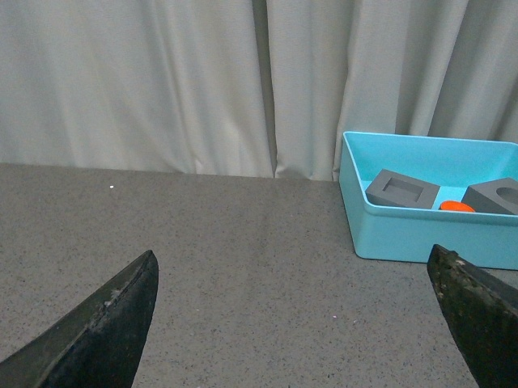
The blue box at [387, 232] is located 37 centimetres from the end effector's fingertips.
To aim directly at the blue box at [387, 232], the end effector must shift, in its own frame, down.
